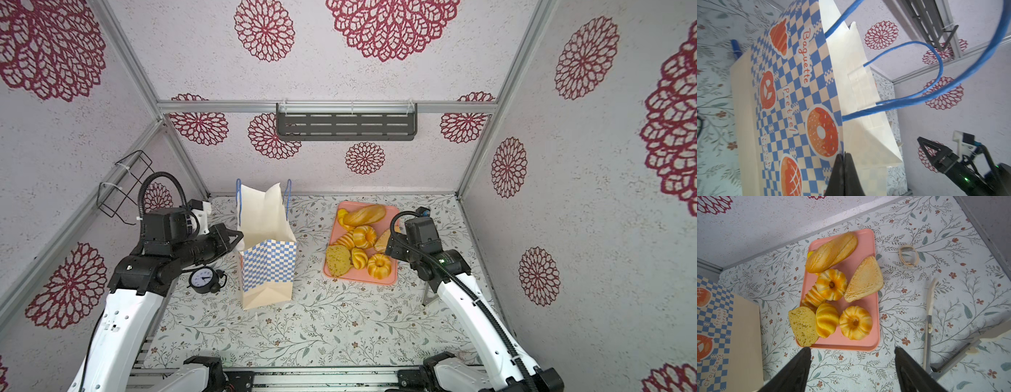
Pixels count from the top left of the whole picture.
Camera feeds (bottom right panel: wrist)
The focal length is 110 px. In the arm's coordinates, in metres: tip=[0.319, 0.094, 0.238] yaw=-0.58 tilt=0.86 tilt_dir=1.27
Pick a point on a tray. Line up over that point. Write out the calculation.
Tray: at (868, 238)
Spot straight below the gripper: (877, 340)
Offset right in the image ≈ -0.005 m
Offset up in the image ≈ 0.317 m
Image right, in the arm's axes = (cos(yaw), sin(yaw)) = (cos(-0.58), sin(-0.58)) = (0.836, -0.548)
Image up, in the arm's axes = (-sin(yaw), cos(yaw)) = (0.548, 0.836)
Move = offset right × image right + offset up × image up = -0.005 × (0.836, -0.548) + 0.317 × (0.548, 0.836) = (0.170, 0.268) m
New position = tip + move = (0.319, 0.094) + (0.170, 0.268) = (0.489, 0.362) m
Distance to move = √(0.170² + 0.268²) = 0.317 m
Lined up already (within 0.02 m)? 0.317 ≥ 0.02, so no
